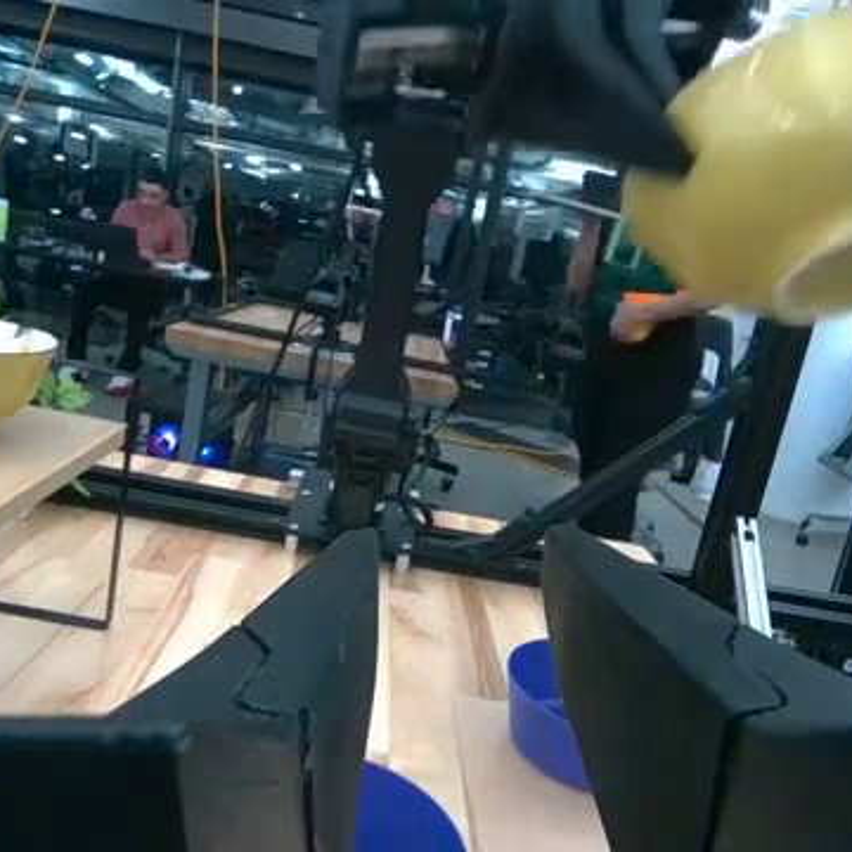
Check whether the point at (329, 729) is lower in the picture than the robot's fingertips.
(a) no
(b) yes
b
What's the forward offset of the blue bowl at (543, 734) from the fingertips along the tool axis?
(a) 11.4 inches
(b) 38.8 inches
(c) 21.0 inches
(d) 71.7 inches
a
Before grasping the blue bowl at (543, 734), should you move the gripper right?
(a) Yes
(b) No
a
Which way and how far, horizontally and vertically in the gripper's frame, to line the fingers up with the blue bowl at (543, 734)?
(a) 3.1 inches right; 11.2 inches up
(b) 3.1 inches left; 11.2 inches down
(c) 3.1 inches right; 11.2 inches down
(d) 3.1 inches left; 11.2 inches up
c
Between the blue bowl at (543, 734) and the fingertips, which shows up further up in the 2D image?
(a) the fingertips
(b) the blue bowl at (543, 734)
a
